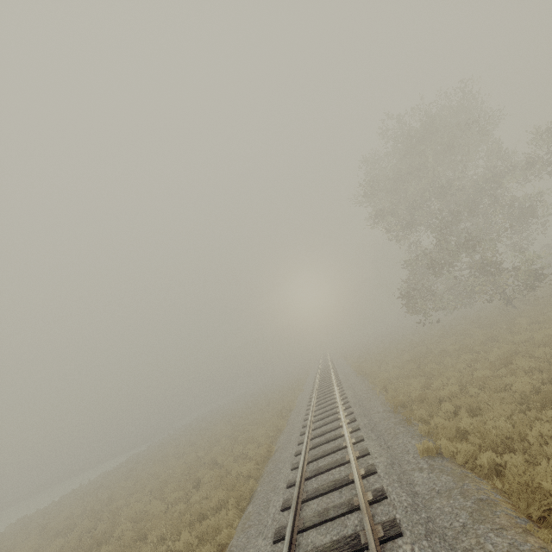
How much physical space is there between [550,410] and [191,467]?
15.6 m

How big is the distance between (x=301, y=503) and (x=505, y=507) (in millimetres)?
4063

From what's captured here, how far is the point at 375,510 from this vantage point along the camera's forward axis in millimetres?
5258

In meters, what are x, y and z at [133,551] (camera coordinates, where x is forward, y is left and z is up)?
(8.38, 4.33, -8.36)

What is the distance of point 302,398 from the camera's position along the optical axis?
2186 cm

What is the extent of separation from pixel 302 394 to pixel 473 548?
21.0 metres

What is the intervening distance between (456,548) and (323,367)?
32.7m

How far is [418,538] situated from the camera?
4242mm

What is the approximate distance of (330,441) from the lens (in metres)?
9.66

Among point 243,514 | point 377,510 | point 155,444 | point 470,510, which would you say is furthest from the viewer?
point 155,444

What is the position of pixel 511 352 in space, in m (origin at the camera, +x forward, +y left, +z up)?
(11.16, -9.50, -3.09)

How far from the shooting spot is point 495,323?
60.7 ft

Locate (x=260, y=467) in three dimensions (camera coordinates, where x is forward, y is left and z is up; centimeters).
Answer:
(1122, 65, -780)

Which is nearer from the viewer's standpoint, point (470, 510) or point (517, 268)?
point (470, 510)

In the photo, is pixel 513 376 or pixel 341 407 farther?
pixel 341 407

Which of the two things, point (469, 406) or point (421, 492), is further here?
point (469, 406)

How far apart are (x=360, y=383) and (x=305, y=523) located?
1334 cm

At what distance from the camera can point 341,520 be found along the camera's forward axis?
539 cm

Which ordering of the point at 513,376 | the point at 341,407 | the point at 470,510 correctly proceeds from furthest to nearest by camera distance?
the point at 341,407 > the point at 513,376 > the point at 470,510

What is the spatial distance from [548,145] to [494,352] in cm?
1504

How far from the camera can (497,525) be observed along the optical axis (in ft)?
13.4
